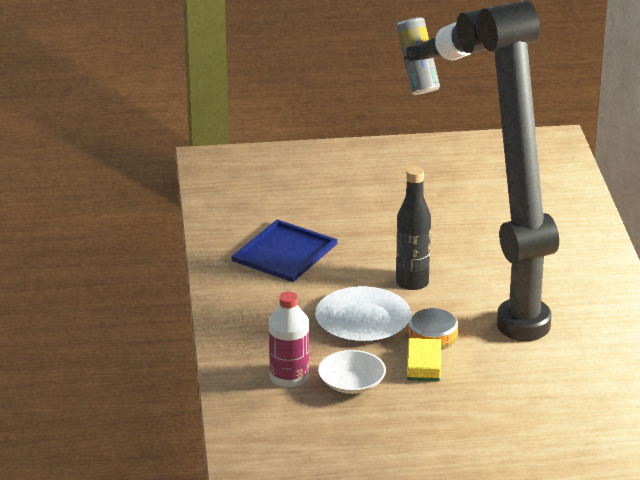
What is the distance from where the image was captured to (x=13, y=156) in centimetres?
557.4

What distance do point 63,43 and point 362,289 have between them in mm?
2720

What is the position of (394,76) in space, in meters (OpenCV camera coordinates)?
(0.217, -0.475, 5.961)

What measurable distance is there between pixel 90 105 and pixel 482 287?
2.38 m

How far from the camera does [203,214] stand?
153.13 inches

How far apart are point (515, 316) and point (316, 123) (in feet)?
7.43

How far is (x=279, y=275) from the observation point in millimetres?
3702

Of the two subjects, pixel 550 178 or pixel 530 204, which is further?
pixel 550 178

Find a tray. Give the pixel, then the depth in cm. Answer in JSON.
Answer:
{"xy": [284, 250], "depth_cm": 377.7}

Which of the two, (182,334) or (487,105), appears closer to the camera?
(182,334)

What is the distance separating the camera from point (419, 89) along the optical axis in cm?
371.0

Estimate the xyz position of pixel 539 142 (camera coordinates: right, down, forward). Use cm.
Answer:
(44.1, -19.6, 412.0)

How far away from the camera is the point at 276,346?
11.118 feet

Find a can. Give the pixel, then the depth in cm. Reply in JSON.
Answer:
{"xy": [434, 326], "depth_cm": 351.3}

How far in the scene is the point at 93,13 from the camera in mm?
6315

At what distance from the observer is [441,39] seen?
3.60 metres

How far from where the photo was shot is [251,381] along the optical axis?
343.9 centimetres

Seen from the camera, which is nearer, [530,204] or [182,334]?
[530,204]

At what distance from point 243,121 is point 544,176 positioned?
1.86 m
